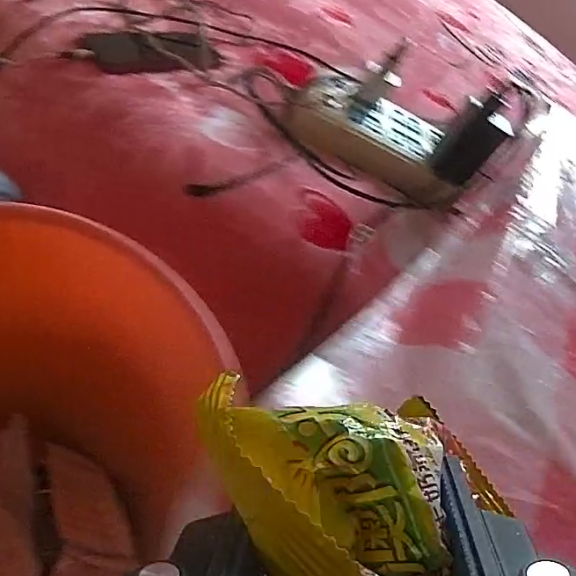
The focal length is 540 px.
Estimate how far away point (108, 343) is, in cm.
27.1
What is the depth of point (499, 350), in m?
0.22
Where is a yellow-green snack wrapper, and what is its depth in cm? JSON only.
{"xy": [354, 512], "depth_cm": 9.1}
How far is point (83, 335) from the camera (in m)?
0.27
